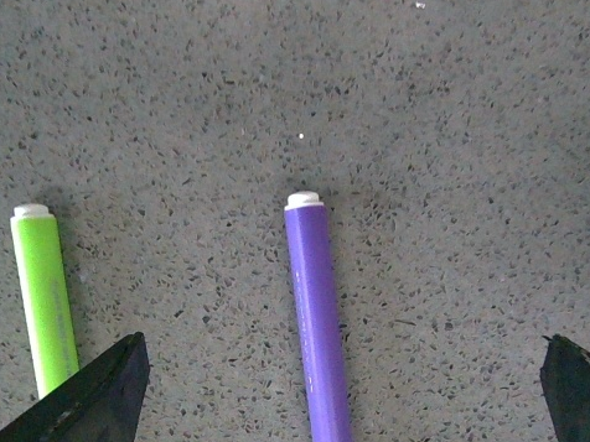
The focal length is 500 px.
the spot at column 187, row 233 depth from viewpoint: 19 centimeters
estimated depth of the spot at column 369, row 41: 20 centimeters
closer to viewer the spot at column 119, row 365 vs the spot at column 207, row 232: the spot at column 119, row 365
